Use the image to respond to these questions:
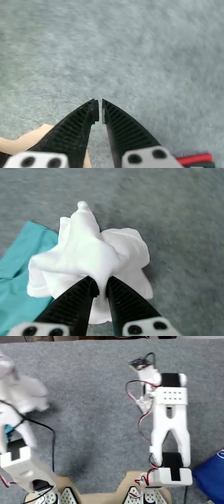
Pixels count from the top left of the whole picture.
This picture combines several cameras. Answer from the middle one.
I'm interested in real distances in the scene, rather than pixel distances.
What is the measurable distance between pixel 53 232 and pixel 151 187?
0.226 meters

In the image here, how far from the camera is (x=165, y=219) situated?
0.309 metres

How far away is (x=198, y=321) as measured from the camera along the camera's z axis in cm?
27.9

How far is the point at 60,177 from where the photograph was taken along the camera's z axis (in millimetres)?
361

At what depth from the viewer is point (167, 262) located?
30.1cm

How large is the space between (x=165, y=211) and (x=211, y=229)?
0.090 m

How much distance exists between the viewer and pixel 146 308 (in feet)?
0.303

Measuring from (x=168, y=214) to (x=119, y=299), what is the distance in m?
0.255

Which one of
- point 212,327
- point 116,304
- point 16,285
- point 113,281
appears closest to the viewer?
point 116,304

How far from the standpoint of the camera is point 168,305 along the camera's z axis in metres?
0.290

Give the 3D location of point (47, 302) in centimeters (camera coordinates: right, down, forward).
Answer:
(-12.0, 10.3, 31.9)

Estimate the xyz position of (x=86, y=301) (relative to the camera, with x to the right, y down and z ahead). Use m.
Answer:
(-0.014, 0.033, 0.102)

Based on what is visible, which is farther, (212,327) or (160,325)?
(212,327)

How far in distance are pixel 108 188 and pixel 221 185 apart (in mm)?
220

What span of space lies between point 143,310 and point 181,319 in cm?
24.0

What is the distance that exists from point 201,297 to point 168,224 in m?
0.144

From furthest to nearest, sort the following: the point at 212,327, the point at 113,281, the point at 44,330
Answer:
the point at 212,327 > the point at 113,281 > the point at 44,330

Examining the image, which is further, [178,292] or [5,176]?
[5,176]

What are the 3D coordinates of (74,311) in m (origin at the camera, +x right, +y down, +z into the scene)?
(-0.019, 0.034, 0.089)

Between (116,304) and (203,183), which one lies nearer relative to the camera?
(116,304)

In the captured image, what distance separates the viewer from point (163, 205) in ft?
1.030

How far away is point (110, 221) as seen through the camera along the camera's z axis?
32.7 centimetres

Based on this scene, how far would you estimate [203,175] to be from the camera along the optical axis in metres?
0.313
